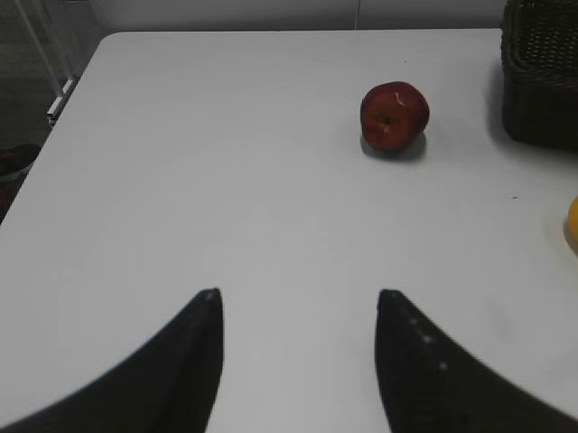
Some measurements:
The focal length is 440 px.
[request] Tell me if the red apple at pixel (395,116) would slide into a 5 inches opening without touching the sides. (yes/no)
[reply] yes
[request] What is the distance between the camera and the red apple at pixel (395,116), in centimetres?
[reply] approx. 45.8 centimetres
